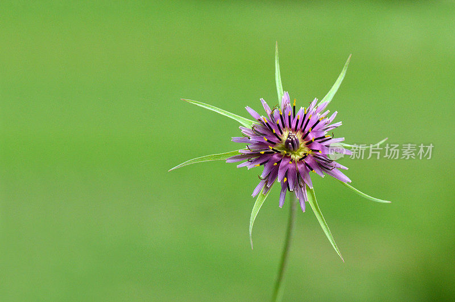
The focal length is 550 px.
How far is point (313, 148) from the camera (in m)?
0.181
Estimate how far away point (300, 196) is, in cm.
17.6
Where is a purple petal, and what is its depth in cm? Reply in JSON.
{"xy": [338, 175], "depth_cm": 17.6}
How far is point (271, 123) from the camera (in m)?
0.179
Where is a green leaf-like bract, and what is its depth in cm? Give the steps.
Location: (224, 113)
Edges: (181, 98), (257, 123)
Size in pixels = sqrt((257 - 181)^2 + (123 - 98)^2) = 80 px
Real size: about 2.6 cm
Depth = focal length * real size / size in pixels = 550 * 2.6 / 80 = 17.9 cm
